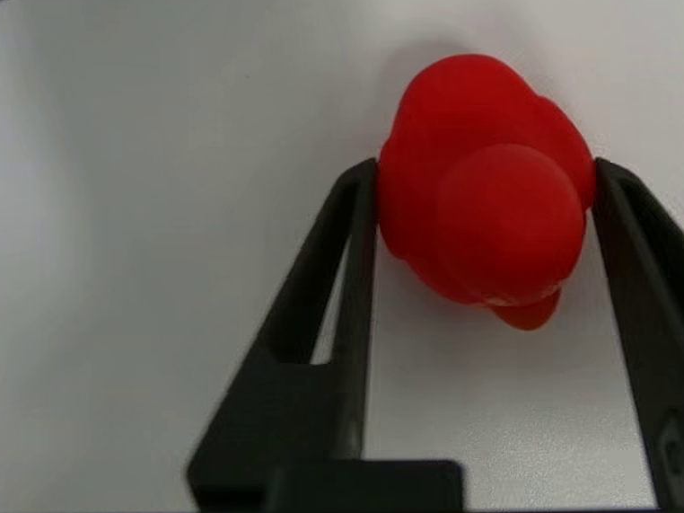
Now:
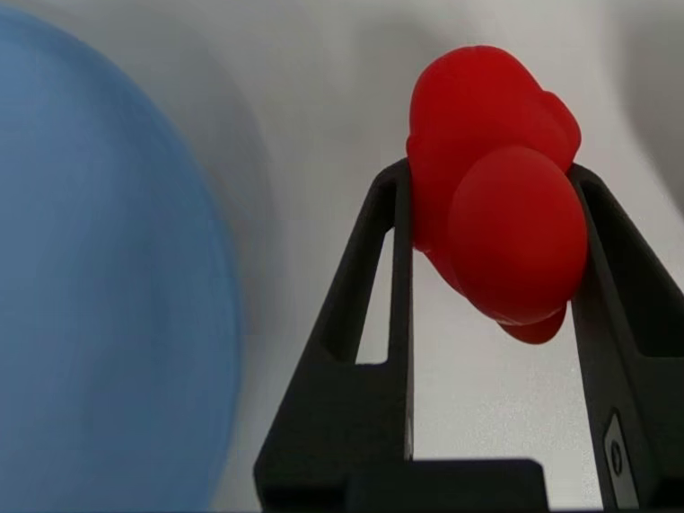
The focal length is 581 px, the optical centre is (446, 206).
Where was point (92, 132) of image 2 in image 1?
out of view
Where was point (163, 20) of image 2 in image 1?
out of view
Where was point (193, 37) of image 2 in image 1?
out of view
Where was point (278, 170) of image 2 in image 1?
out of view
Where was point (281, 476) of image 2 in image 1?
on the gripper
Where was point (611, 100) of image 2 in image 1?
out of view
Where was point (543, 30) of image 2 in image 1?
out of view
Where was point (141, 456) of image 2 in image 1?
out of view
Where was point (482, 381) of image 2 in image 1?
out of view
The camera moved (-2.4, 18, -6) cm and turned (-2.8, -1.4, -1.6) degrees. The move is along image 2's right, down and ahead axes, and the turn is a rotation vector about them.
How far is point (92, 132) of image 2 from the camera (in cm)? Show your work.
Match in image 1: out of view, so can't triangulate
Depth ≈ 18.1 cm
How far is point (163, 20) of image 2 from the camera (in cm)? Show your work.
Match in image 1: out of view, so can't triangulate
Depth ≈ 19.2 cm
